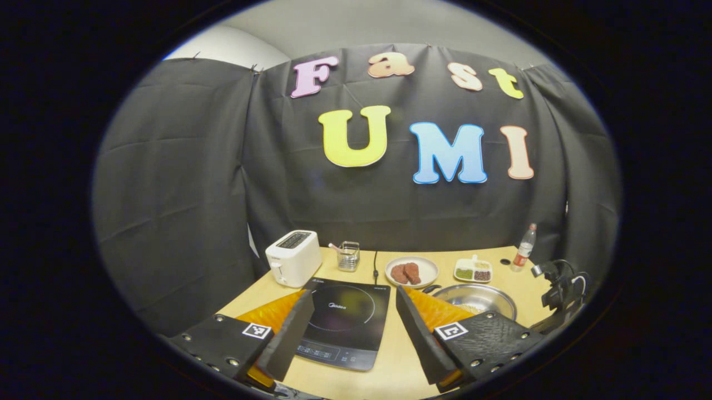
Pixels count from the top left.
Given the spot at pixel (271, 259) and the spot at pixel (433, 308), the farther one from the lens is the spot at pixel (271, 259).
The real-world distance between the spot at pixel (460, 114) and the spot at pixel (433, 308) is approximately 93.6 centimeters.
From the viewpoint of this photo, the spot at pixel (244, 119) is 87.9 centimeters away.
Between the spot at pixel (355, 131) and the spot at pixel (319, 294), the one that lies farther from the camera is the spot at pixel (355, 131).
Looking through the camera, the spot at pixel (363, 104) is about 75.3 centimeters away.
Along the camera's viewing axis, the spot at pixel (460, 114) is 65.9 centimeters out.
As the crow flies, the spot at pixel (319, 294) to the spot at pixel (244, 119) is 120.2 centimeters.
